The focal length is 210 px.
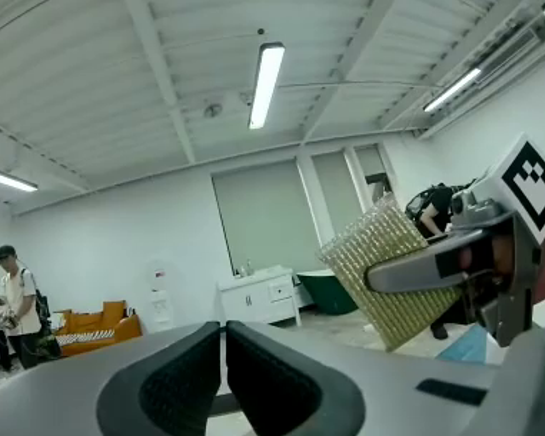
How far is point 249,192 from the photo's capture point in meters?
3.613

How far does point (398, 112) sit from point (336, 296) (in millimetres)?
3353

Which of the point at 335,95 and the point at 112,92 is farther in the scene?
the point at 335,95

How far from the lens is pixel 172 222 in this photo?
10.321ft

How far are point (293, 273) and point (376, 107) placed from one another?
320.6 cm

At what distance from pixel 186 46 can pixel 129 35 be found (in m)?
0.473

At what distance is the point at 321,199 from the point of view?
3856mm

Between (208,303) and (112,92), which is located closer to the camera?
(112,92)

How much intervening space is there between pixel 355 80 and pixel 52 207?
5196 millimetres

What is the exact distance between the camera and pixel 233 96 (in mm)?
2179

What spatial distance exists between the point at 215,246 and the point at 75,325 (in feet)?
8.789

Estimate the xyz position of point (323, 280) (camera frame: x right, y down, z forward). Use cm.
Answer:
(71.7, 85.0, 293.2)

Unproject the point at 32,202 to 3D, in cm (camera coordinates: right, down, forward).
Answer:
(-421.2, -30.4, 236.1)

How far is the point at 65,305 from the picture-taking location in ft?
7.974

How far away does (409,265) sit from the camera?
164 mm

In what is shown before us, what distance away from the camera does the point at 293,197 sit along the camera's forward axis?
380.5cm

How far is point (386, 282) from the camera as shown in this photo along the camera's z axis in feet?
0.573

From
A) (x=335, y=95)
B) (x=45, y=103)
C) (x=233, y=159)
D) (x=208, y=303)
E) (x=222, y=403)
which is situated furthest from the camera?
(x=233, y=159)

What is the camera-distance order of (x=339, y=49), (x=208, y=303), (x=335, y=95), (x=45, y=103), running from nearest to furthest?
(x=45, y=103) → (x=339, y=49) → (x=335, y=95) → (x=208, y=303)

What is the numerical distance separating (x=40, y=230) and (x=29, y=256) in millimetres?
559

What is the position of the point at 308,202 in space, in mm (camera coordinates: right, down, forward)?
(632, -276, 3861)

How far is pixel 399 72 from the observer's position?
2.590 metres

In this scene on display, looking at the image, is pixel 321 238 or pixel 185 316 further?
pixel 321 238
